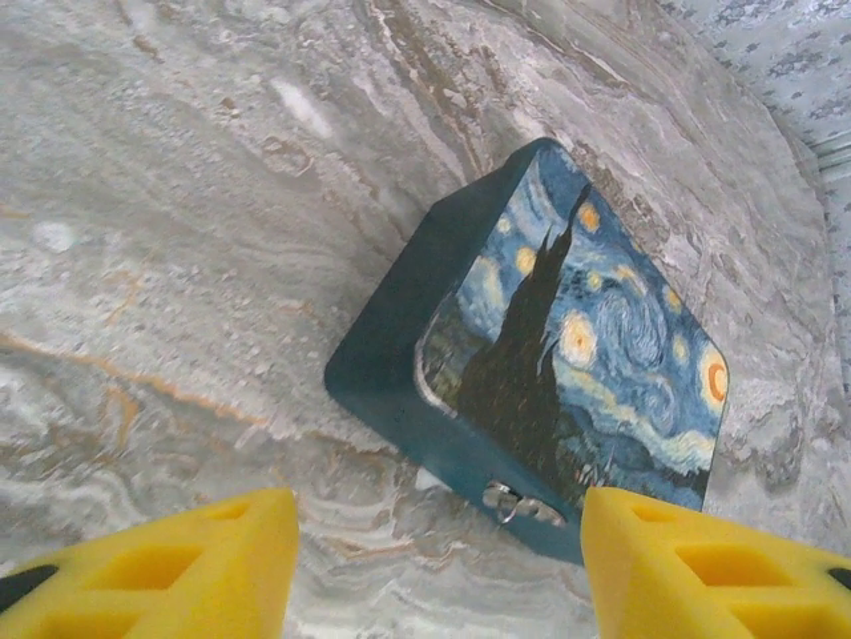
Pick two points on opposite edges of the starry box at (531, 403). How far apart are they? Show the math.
Physical size ≈ 14.1 cm
Opposite edges: (463, 495), (643, 254)
Size in pixels = √((643 − 463)² + (495 − 254)²) = 301 px
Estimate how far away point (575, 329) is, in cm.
20.9
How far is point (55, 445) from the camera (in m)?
0.17
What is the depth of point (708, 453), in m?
0.26
